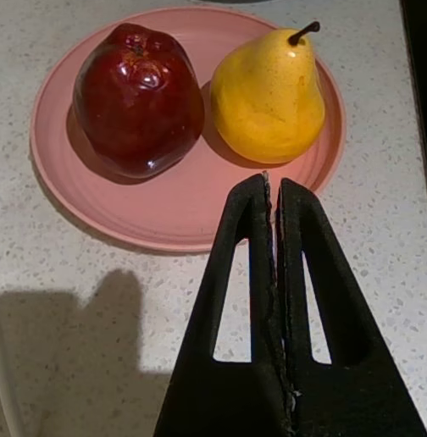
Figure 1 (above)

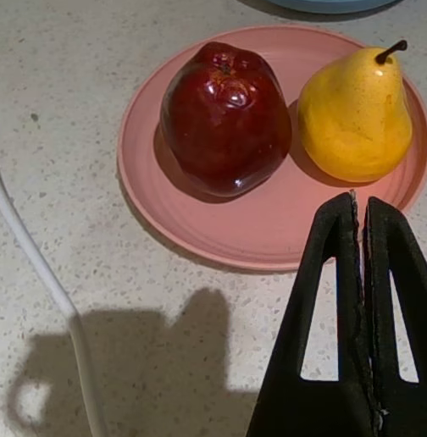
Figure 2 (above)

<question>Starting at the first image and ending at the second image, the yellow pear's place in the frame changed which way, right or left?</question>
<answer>right</answer>
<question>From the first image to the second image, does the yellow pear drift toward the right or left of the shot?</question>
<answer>right</answer>
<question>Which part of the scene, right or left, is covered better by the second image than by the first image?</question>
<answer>left</answer>
